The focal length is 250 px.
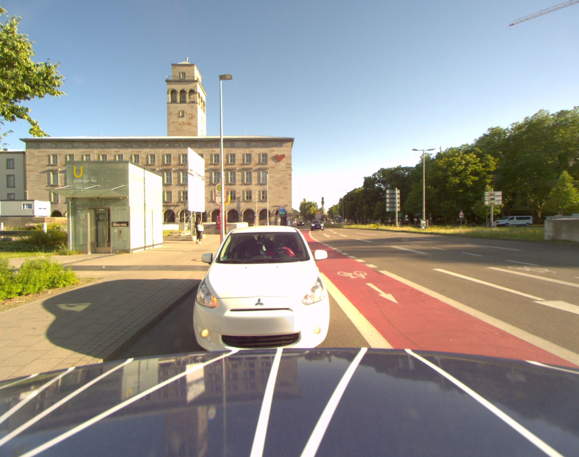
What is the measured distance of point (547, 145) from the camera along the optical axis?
54.4 metres

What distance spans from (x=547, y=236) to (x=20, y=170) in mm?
88227

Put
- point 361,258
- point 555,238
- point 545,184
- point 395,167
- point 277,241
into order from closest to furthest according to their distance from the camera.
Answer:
1. point 277,241
2. point 361,258
3. point 555,238
4. point 545,184
5. point 395,167

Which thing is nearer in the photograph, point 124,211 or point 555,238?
point 124,211

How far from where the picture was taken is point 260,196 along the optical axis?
183ft

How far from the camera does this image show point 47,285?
5320 mm

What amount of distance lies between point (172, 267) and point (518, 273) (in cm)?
1040

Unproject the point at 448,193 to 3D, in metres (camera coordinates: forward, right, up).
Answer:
(59.99, 37.14, 8.29)

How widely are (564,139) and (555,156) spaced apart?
5584mm

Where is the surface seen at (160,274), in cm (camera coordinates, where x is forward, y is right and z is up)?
(739, -391, -138)

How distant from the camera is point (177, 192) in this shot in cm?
5450

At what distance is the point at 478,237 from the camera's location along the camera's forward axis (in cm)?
1672

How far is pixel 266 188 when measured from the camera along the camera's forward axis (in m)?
55.7

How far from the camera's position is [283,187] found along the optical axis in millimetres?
55885

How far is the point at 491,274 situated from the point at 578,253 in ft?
21.0

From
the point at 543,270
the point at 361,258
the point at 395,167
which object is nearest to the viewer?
the point at 543,270

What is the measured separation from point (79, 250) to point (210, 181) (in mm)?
46215

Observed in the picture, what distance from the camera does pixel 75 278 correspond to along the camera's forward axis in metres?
6.72

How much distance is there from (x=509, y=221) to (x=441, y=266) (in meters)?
50.3

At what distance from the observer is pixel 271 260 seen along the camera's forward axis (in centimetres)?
453

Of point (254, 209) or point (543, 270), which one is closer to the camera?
point (543, 270)

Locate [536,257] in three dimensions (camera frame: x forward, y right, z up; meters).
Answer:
(9.85, 9.34, -1.07)

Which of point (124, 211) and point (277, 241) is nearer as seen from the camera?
point (277, 241)
